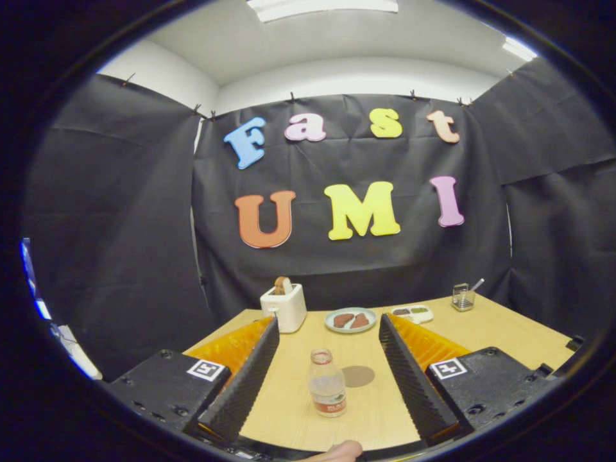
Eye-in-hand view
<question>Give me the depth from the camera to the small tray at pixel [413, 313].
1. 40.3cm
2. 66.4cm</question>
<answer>2.</answer>
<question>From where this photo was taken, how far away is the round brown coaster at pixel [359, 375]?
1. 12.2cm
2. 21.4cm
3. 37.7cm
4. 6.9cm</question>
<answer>3.</answer>
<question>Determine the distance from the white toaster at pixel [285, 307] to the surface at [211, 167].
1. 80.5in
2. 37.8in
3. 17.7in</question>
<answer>2.</answer>
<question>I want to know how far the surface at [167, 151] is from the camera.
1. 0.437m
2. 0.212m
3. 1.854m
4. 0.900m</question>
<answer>4.</answer>
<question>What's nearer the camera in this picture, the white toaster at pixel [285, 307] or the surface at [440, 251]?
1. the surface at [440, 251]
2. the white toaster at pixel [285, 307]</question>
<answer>2.</answer>
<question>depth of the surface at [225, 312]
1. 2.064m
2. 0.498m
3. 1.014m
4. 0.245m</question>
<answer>3.</answer>
